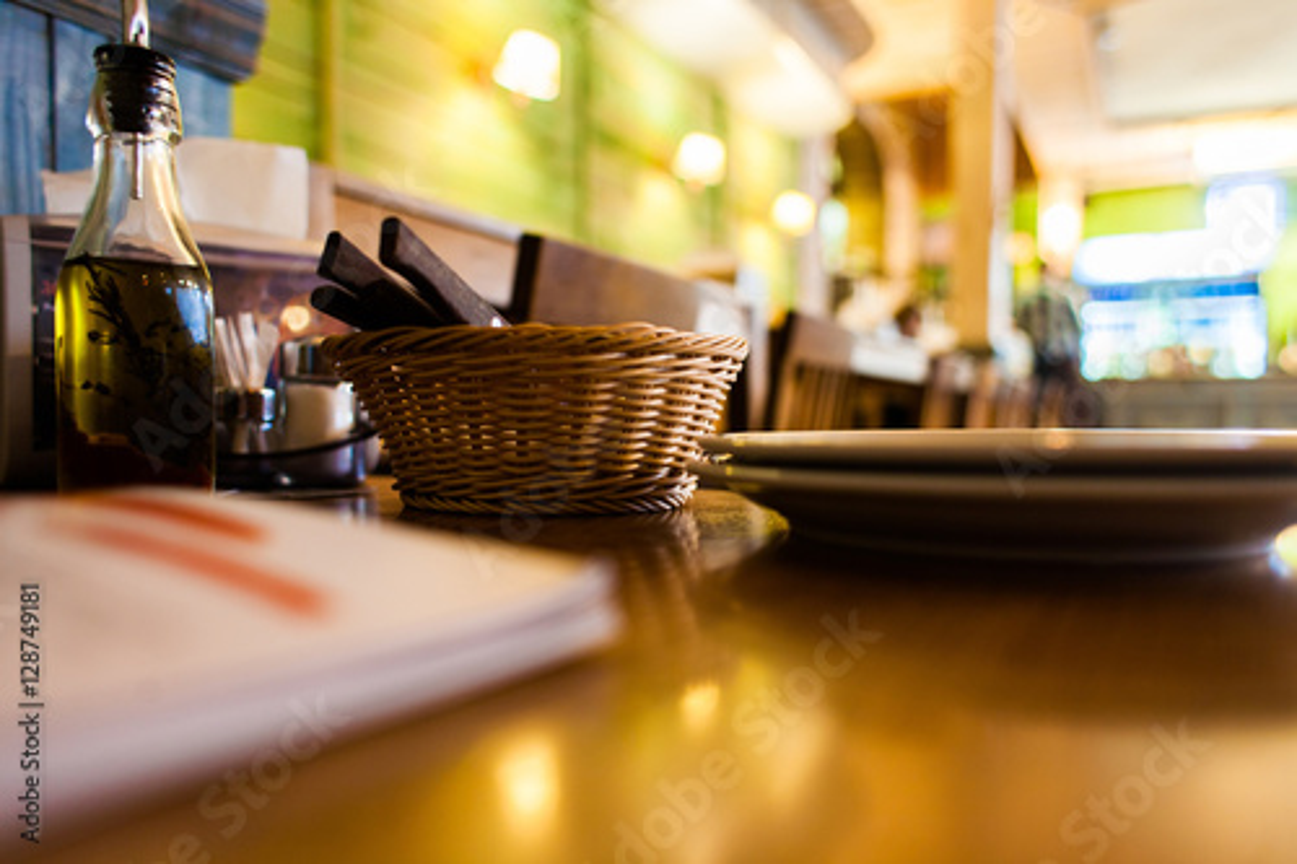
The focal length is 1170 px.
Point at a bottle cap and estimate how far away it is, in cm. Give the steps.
Location: (136, 92)
Opposite edges: (102, 45), (177, 138)
Size in pixels = √((177 - 102)² + (138 - 45)²) = 119 px
Real size ≈ 5.6 cm
Distance from the camera = focal length × real size / size in pixels = 1170 × 5.6 / 119 = 55.1 cm
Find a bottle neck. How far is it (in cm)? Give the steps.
Location: (136, 201)
Opposite edges: (128, 133), (143, 258)
Size in pixels = √((143 - 128)² + (258 - 133)²) = 126 px
Real size ≈ 6.1 cm
Distance from the camera = focal length × real size / size in pixels = 1170 × 6.1 / 126 = 56.6 cm
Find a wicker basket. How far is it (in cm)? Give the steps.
Location: (543, 413)
Opposite edges: (367, 408), (719, 413)
Size in pixels = √((719 - 367)² + (413 - 408)²) = 352 px
Real size ≈ 16.7 cm
Distance from the camera = focal length × real size / size in pixels = 1170 × 16.7 / 352 = 55.5 cm
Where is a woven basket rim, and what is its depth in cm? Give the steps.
Location: (540, 338)
Opposite edges: (328, 338), (743, 338)
Size in pixels = 743 - 328 = 415 px
Real size ≈ 19.0 cm
Distance from the camera = focal length × real size / size in pixels = 1170 × 19.0 / 415 = 53.6 cm
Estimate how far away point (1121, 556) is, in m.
0.433
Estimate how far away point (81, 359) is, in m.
0.537
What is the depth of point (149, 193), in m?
0.574
